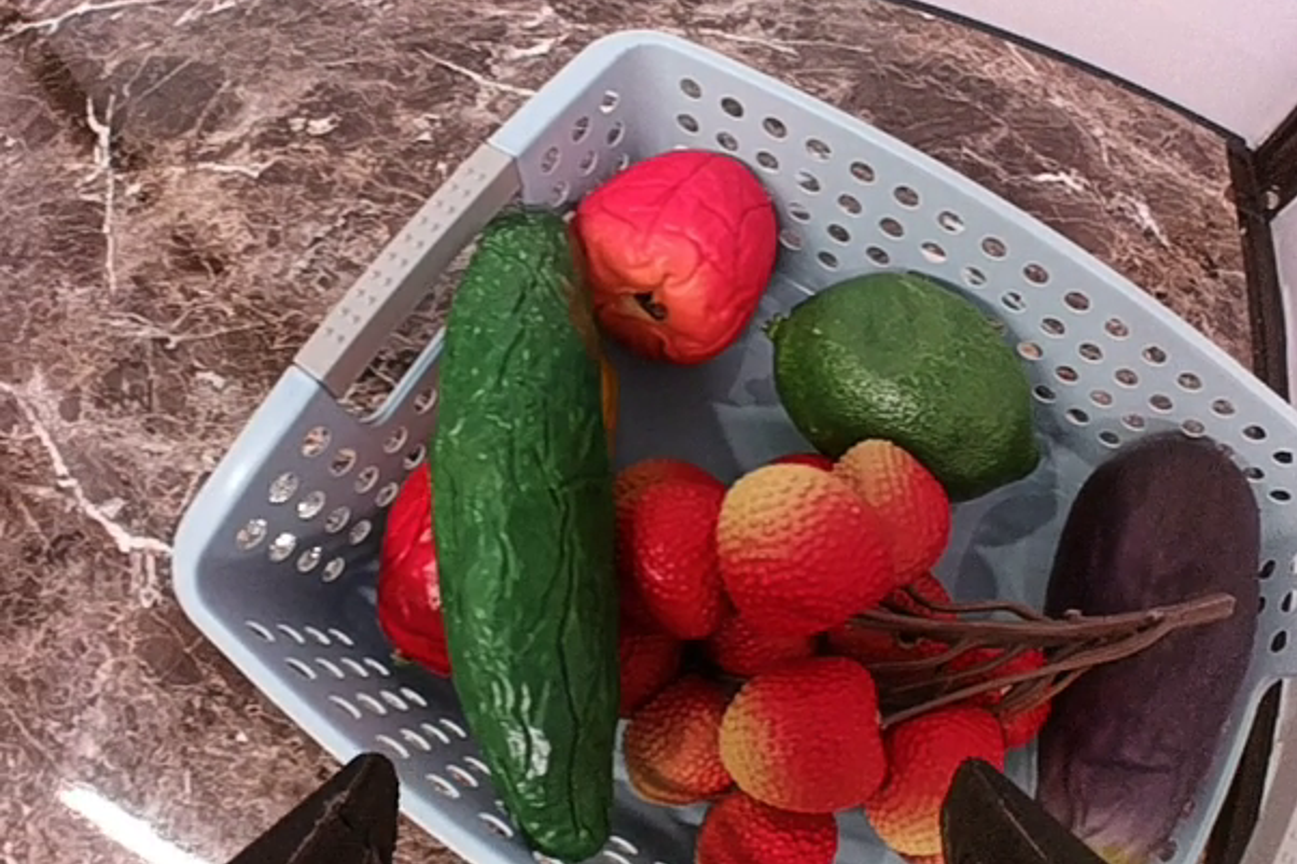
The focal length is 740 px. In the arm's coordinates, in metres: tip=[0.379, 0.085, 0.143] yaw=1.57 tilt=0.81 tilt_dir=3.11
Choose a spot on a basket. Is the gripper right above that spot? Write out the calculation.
Basket: pixel (274, 552)
Going straight down, the gripper lands at: (664, 755)
Error right in the picture ≈ -0.105 m
Error up in the picture ≈ 0.049 m
Picture right, in the arm's axes = (cos(yaw), sin(yaw)) = (cos(1.57), sin(1.57)) = (0.001, 1.000)
Picture up, in the arm's axes = (-sin(yaw), cos(yaw)) = (-1.000, 0.001)
Move = error right × picture right + error up × picture up = -0.105 × (0.001, 1.000) + 0.049 × (-1.000, 0.001) = (-0.049, -0.105) m
Target = tip + move = (0.379, 0.085) + (-0.049, -0.105) = (0.330, -0.020) m
Length of the move = √((-0.049)² + (-0.105)²) = 0.116 m
Lined up (within 0.02 m)? 0.116 ≥ 0.02, so no
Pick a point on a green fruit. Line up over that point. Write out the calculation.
Green fruit: pixel (884, 358)
Going straight down, the gripper lands at: (664, 755)
Error right in the picture ≈ 0.060 m
Error up in the picture ≈ 0.103 m
Picture right, in the arm's axes = (cos(yaw), sin(yaw)) = (cos(1.57), sin(1.57)) = (0.001, 1.000)
Picture up, in the arm's axes = (-sin(yaw), cos(yaw)) = (-1.000, 0.001)
Move = error right × picture right + error up × picture up = 0.060 × (0.001, 1.000) + 0.103 × (-1.000, 0.001) = (-0.103, 0.060) m
Target = tip + move = (0.379, 0.085) + (-0.103, 0.060) = (0.276, 0.145) m
Length of the move = √((-0.103)² + 0.060²) = 0.119 m
Lined up already (within 0.02 m)? 0.119 ≥ 0.02, so no
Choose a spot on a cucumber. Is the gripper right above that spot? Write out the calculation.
Cucumber: pixel (520, 451)
Going straight down, the gripper lands at: (664, 755)
Error right in the picture ≈ -0.031 m
Error up in the picture ≈ 0.067 m
Picture right, in the arm's axes = (cos(yaw), sin(yaw)) = (cos(1.57), sin(1.57)) = (0.001, 1.000)
Picture up, in the arm's axes = (-sin(yaw), cos(yaw)) = (-1.000, 0.001)
Move = error right × picture right + error up × picture up = -0.031 × (0.001, 1.000) + 0.067 × (-1.000, 0.001) = (-0.067, -0.031) m
Target = tip + move = (0.379, 0.085) + (-0.067, -0.031) = (0.312, 0.054) m
Length of the move = √((-0.067)² + (-0.031)²) = 0.074 m
Lined up (within 0.02 m)? 0.074 ≥ 0.02, so no
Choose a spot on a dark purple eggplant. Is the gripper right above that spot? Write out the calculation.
Dark purple eggplant: pixel (1160, 531)
Going straight down, the gripper lands at: (664, 755)
Error right in the picture ≈ 0.142 m
Error up in the picture ≈ 0.051 m
Picture right, in the arm's axes = (cos(yaw), sin(yaw)) = (cos(1.57), sin(1.57)) = (0.001, 1.000)
Picture up, in the arm's axes = (-sin(yaw), cos(yaw)) = (-1.000, 0.001)
Move = error right × picture right + error up × picture up = 0.142 × (0.001, 1.000) + 0.051 × (-1.000, 0.001) = (-0.051, 0.142) m
Target = tip + move = (0.379, 0.085) + (-0.051, 0.142) = (0.328, 0.227) m
Length of the move = √((-0.051)² + 0.142²) = 0.151 m
Lined up (within 0.02 m)? 0.151 ≥ 0.02, so no
